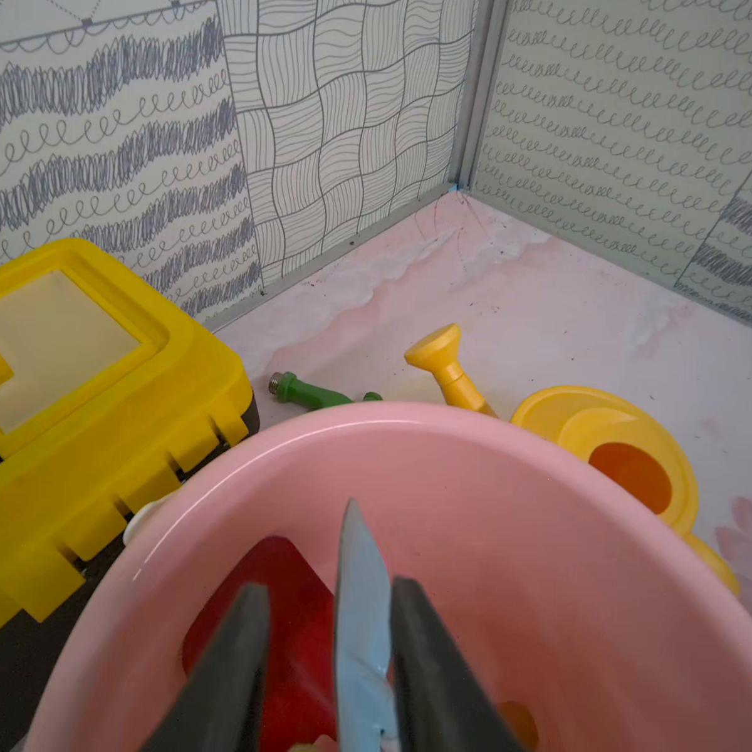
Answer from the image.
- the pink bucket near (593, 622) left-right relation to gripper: Right
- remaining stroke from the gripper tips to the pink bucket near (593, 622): 1.8 inches
